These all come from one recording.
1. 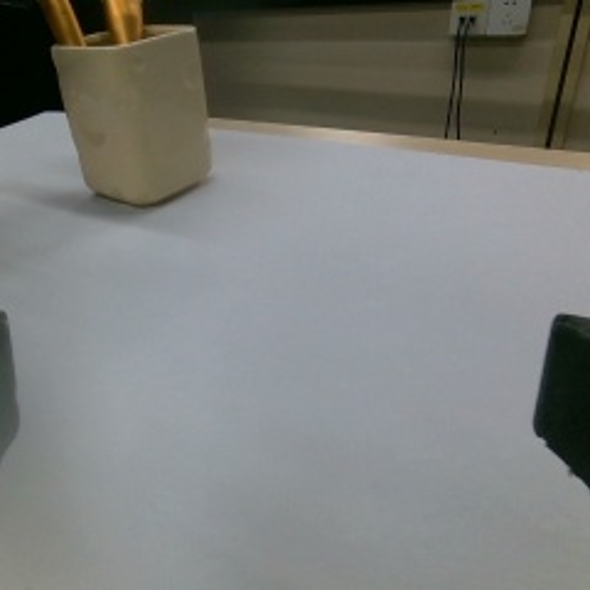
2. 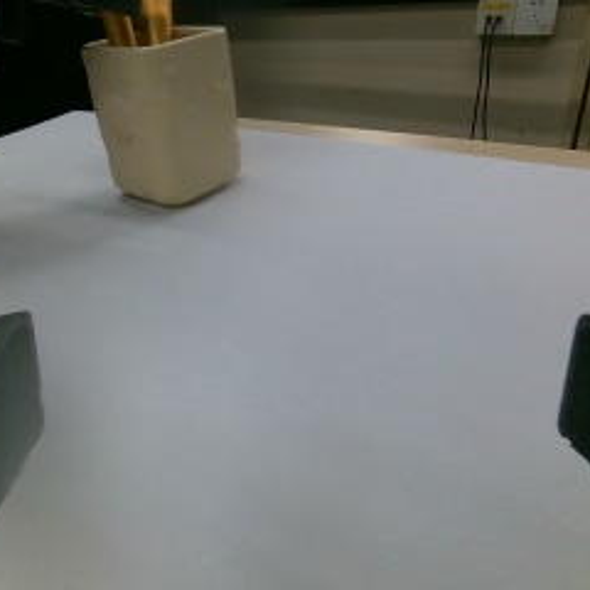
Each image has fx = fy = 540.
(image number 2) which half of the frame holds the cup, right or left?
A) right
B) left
B

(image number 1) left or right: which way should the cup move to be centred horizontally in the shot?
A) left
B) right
B

